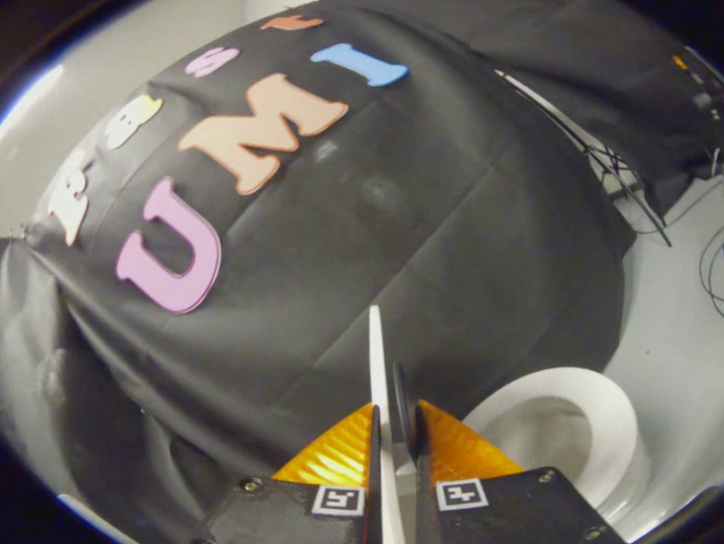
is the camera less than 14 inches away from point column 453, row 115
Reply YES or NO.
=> NO
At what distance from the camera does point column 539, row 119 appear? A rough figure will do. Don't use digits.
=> Twenty-six inches
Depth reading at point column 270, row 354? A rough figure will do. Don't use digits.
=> Twenty-four inches
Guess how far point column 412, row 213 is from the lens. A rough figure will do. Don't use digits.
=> Twenty-five inches
